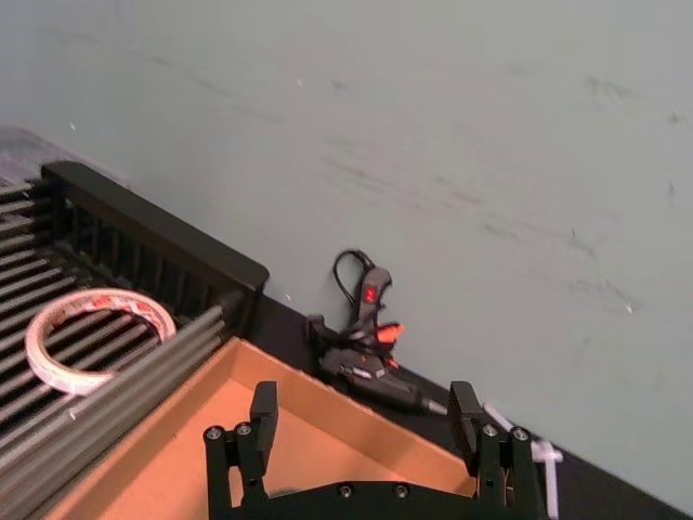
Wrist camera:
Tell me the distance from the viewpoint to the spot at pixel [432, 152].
33.4 cm

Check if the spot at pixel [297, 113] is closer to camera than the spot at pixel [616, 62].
nope

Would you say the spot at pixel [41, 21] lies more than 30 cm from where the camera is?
yep

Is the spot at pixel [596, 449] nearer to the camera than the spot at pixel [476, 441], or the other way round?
the spot at pixel [476, 441]

